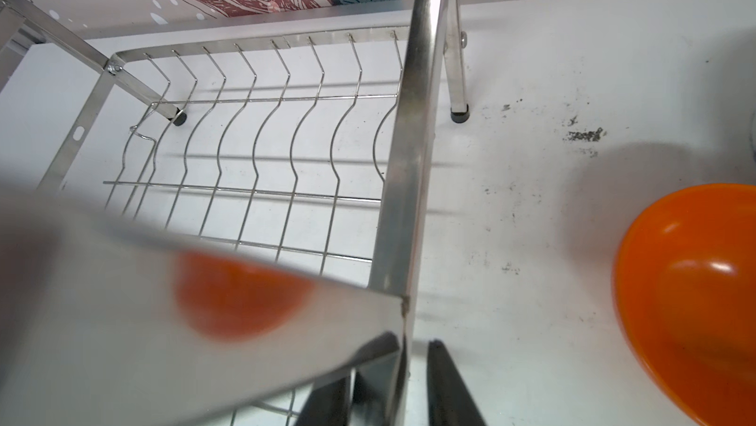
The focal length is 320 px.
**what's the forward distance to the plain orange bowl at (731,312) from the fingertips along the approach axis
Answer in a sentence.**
To be level with the plain orange bowl at (731,312), the gripper must still advance 2.4 inches.

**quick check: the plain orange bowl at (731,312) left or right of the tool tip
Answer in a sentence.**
Relative to my fingers, the plain orange bowl at (731,312) is on my right.

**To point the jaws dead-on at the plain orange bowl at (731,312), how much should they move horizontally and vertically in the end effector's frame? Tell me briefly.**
It's 7.5 inches right and 2.2 inches down.

